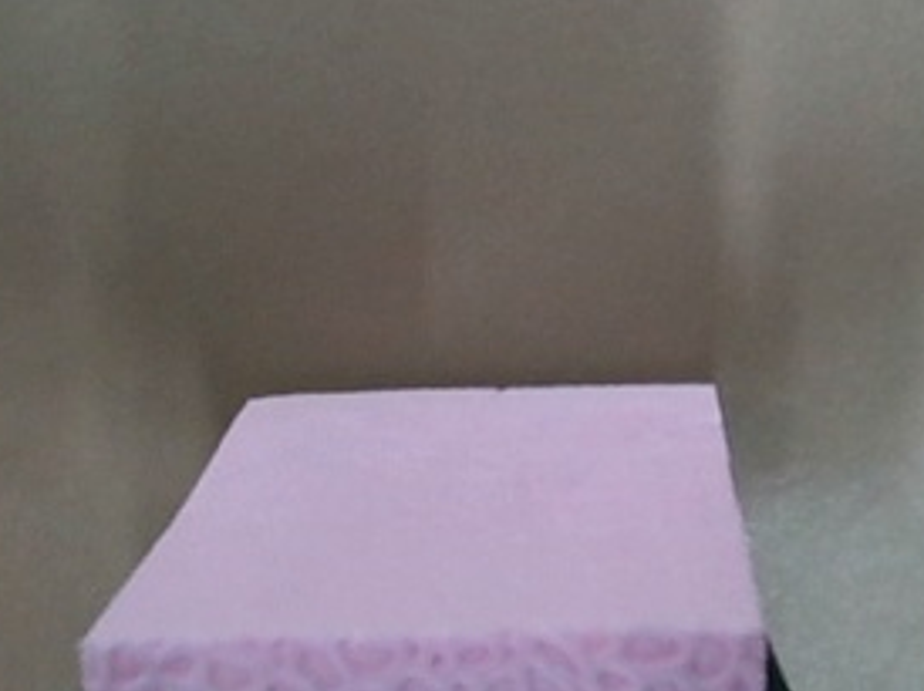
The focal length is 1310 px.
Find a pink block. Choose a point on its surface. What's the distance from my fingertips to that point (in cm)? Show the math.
Where the fingertips would meet: at (471, 686), depth ~ 16.4 cm
Pink block: at (426, 675), depth ~ 11.2 cm
Forward = object depth - fingertip depth = 11.2 - 16.4 = -5.2 cm
Right of the fingertips ~ -0.1 cm
Down from the fingertips ~ -2.1 cm
Distance = sqrt(forward**2 + right**2 + down**2) = sqrt((-5.2)**2 + (-0.1)**2 + (-2.1)**2) = 5.6 cm
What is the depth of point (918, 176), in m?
0.164
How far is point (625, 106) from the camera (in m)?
0.165
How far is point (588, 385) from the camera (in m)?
0.171
